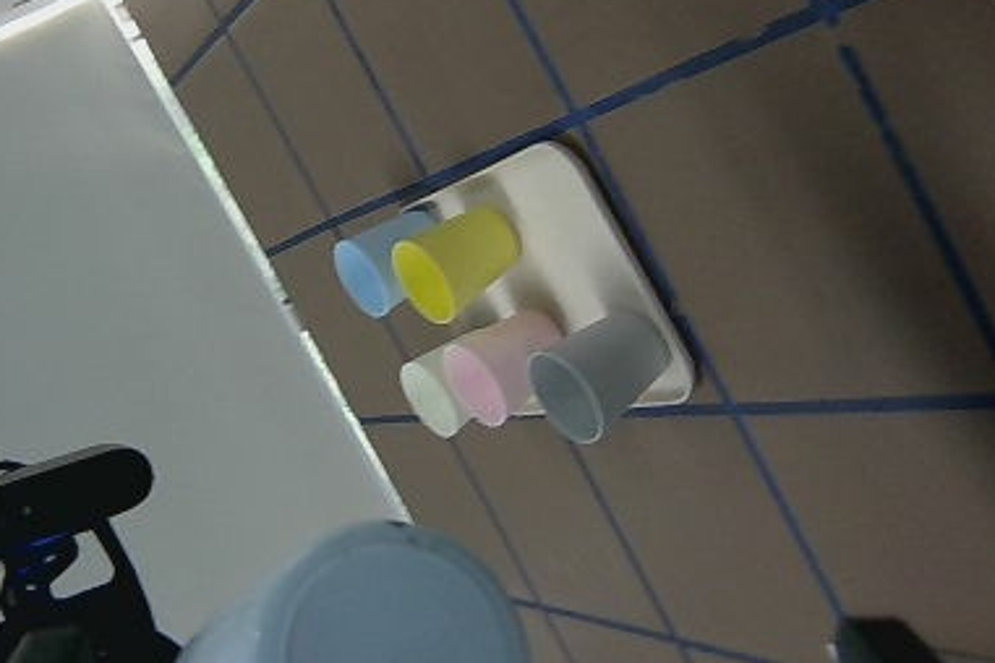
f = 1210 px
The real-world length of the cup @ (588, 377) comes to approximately 0.103m.
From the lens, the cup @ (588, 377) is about 0.862m away.
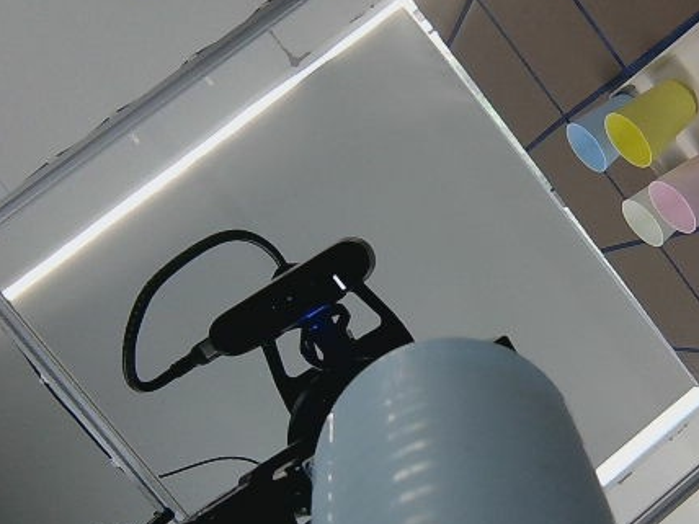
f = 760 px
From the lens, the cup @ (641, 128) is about 0.855m away.
